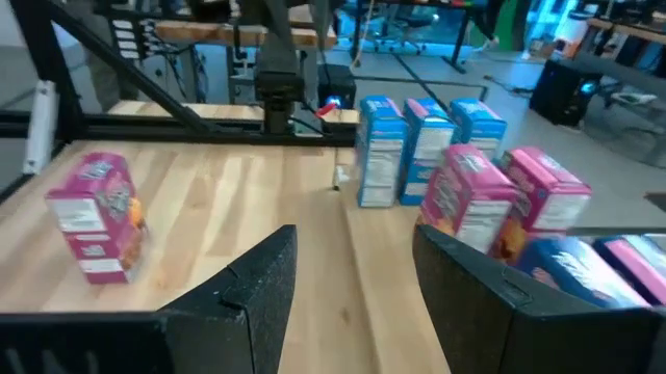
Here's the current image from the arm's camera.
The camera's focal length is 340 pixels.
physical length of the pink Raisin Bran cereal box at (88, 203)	13 cm.
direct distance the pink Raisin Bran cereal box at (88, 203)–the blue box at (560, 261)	38 cm.
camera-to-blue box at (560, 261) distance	21 cm.
